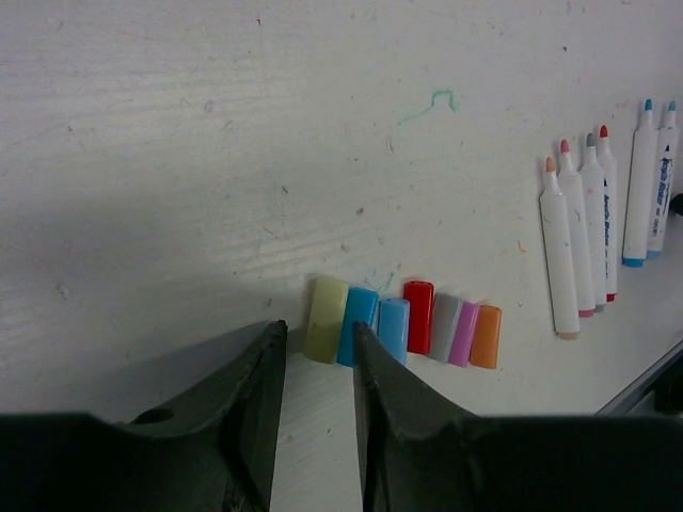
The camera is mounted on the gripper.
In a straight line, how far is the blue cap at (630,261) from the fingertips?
251 millimetres
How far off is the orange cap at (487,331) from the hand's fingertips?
98 millimetres
